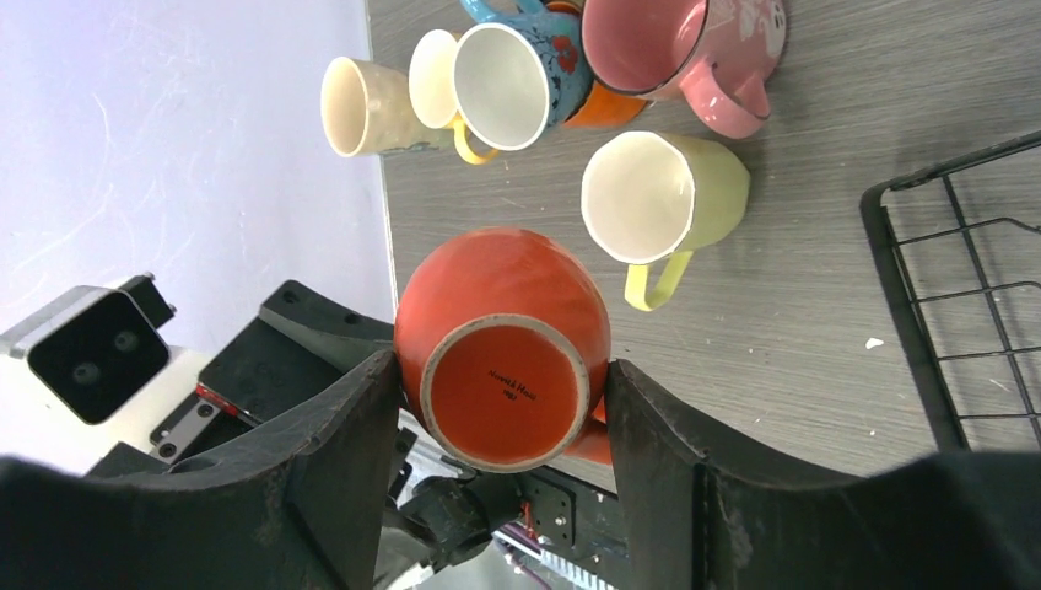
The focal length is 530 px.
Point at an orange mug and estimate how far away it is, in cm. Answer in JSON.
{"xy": [500, 322], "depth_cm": 12.1}
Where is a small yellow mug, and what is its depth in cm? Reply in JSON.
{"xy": [431, 95], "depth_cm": 47.6}
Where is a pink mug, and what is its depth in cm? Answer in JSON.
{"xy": [728, 39], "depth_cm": 29.7}
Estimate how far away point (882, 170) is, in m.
0.330
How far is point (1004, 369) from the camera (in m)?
0.289
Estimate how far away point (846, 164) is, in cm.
34.3
